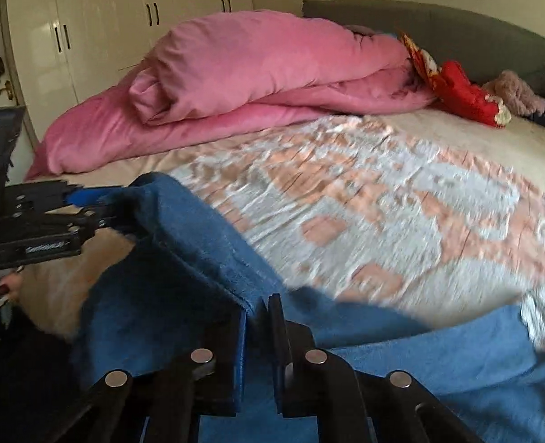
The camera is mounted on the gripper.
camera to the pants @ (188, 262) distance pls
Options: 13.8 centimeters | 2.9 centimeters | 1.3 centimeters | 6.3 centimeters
13.8 centimeters
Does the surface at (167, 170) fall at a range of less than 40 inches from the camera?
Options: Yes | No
Yes
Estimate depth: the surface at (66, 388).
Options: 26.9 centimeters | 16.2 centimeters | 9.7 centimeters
16.2 centimeters
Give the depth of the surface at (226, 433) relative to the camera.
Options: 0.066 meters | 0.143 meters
0.143 meters
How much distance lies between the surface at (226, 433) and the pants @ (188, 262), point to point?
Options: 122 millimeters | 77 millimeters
122 millimeters
